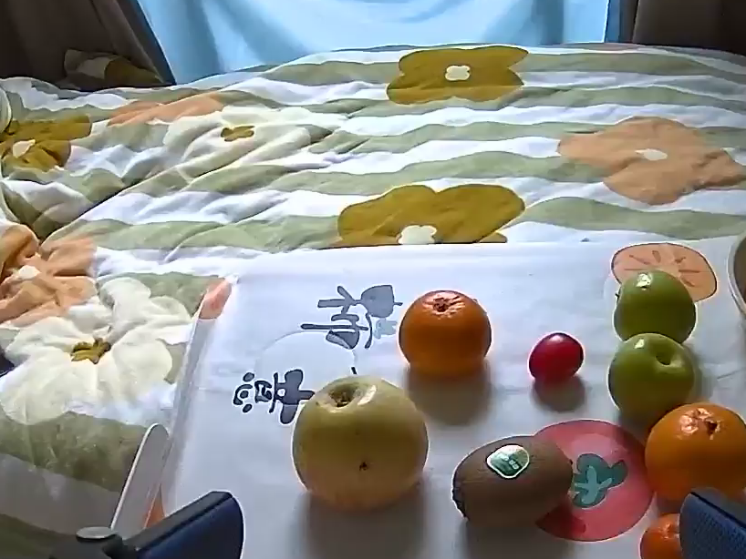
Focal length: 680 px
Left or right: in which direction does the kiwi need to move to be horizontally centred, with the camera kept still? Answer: left
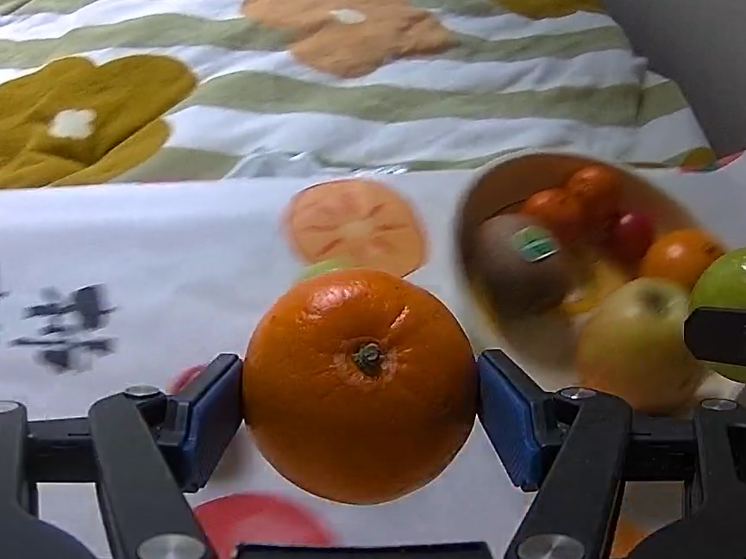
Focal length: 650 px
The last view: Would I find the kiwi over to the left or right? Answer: right
